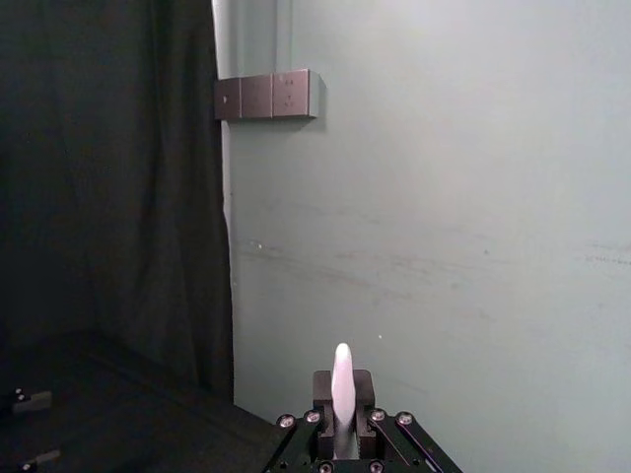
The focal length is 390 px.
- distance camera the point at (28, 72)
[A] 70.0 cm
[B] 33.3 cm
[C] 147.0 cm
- A
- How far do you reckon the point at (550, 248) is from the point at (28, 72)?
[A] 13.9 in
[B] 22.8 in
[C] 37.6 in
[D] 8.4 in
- C
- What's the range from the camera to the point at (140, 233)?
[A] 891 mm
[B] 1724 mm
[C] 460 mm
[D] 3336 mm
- A
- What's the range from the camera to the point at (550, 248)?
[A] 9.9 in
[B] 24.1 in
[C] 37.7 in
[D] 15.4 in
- B
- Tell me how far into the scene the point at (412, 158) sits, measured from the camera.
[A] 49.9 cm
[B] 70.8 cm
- B
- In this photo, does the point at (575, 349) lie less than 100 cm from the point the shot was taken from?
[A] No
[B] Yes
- B
